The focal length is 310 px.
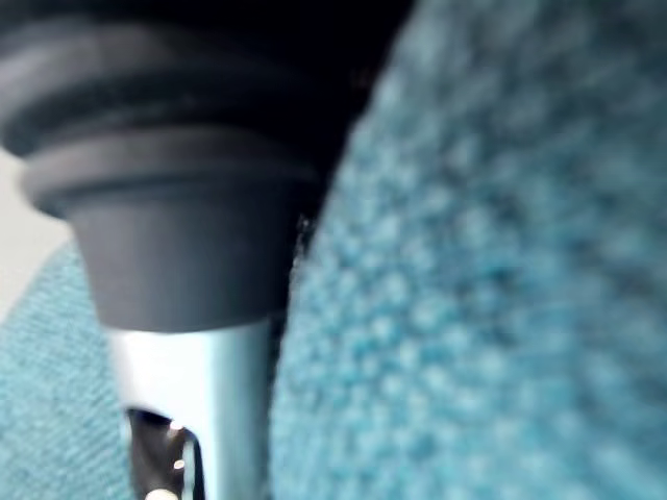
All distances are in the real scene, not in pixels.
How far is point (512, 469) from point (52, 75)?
0.352 ft

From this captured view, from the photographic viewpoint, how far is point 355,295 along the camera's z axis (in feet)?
0.203

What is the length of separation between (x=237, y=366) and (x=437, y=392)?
37 mm

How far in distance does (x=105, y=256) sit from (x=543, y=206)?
7.6 cm

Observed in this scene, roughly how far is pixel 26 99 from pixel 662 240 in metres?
0.117

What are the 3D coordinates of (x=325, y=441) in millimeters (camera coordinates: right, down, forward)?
(0, 36, 63)

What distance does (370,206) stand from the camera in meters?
0.061

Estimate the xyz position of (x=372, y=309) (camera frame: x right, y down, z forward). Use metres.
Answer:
(0.009, 0.009, 0.060)

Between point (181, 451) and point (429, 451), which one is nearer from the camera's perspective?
point (429, 451)

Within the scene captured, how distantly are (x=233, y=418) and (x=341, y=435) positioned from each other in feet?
0.080

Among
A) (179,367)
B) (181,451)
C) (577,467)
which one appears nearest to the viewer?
(577,467)

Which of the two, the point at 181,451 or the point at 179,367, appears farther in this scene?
the point at 181,451

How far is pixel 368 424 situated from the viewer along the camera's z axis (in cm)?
5.9

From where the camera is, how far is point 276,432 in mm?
72

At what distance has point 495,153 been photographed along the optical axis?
1.81 inches

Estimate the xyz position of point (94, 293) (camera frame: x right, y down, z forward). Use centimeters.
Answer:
(-4.9, 0.7, 6.7)

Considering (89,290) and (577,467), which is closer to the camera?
(577,467)

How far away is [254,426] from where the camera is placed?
0.074 meters

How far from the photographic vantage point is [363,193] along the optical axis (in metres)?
0.061

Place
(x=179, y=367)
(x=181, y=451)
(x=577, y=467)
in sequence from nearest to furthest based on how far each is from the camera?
1. (x=577, y=467)
2. (x=179, y=367)
3. (x=181, y=451)

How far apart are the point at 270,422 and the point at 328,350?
0.95 inches

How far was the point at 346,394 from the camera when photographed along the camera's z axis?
0.201 feet

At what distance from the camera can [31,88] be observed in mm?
66
